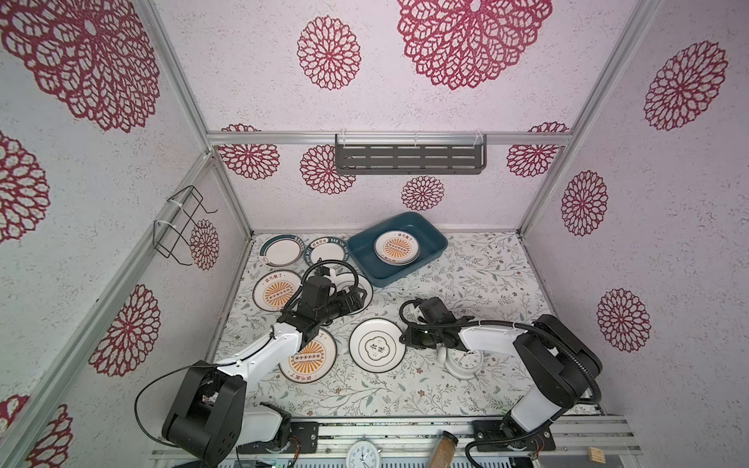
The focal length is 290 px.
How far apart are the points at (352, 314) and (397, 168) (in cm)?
51.2
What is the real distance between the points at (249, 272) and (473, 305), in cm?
83.6
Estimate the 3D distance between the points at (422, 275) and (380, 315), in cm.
23.7
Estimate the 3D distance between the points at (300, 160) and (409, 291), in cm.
61.0
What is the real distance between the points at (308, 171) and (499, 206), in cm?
78.2
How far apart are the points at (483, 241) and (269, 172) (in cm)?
89.3
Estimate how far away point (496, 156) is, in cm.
103.4
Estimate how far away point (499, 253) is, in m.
1.18
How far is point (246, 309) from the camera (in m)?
1.01
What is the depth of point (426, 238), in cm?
119.3
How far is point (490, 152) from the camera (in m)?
1.02
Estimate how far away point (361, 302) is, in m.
0.79
